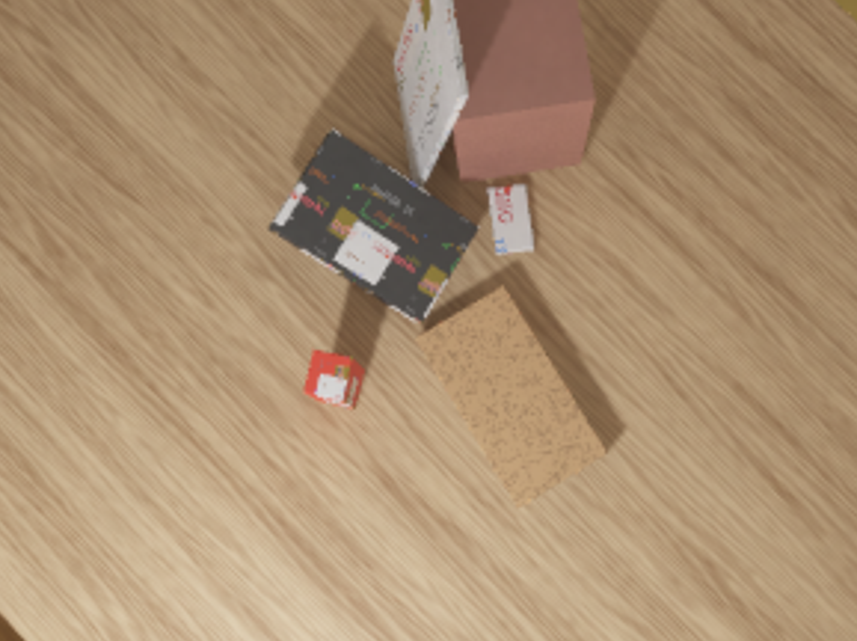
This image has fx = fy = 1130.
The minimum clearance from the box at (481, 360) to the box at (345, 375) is 49 mm.
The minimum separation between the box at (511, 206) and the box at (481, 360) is 31 mm.
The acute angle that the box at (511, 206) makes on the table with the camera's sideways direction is 83°.
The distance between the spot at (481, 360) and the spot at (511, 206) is 136 mm.
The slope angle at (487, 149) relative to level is 90°.
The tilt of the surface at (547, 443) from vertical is 90°.
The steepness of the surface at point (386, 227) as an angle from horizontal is 21°.
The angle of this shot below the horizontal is 80°.
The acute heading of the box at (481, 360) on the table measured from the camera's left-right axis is 59°.
